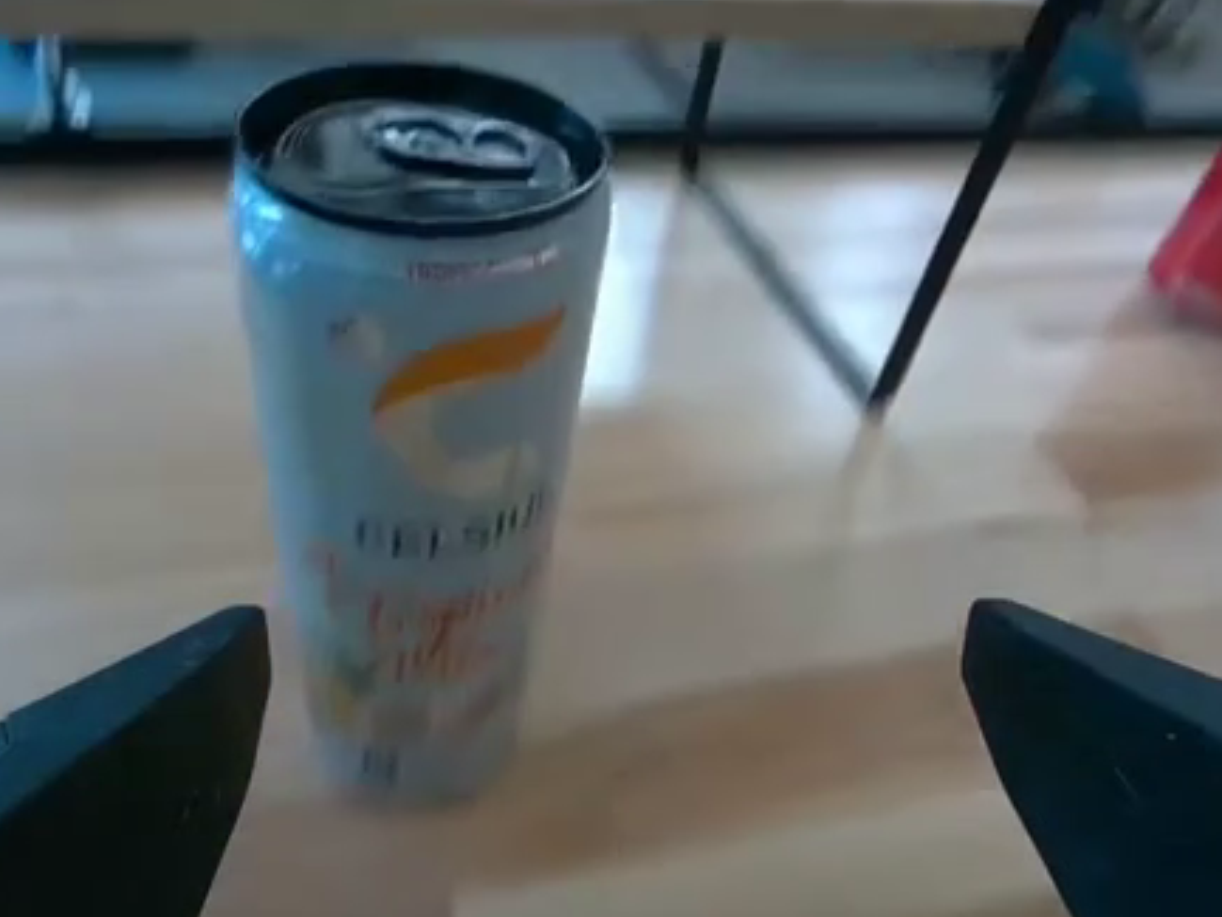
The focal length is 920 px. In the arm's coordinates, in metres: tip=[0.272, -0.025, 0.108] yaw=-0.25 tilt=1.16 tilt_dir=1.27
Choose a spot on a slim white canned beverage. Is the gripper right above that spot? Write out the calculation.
Slim white canned beverage: at (424, 427)
Going straight down, the gripper lands: below the picture
Error right in the picture ≈ -0.026 m
Error up in the picture ≈ 0.038 m
Picture right, in the arm's axes = (cos(yaw), sin(yaw)) = (cos(-0.25), sin(-0.25)) = (0.969, -0.247)
Picture up, in the arm's axes = (-sin(yaw), cos(yaw)) = (0.247, 0.969)
Move = error right * picture right + error up * picture up = -0.026 * (0.969, -0.247) + 0.038 * (0.247, 0.969) = (-0.016, 0.043) m
Target = tip + move = (0.272, -0.025) + (-0.016, 0.043) = (0.256, 0.018) m
Distance to move = sqrt((-0.016)^2 + 0.043^2) = 0.046 m
Lined up (within 0.02 m)? 0.046 >= 0.02, so no
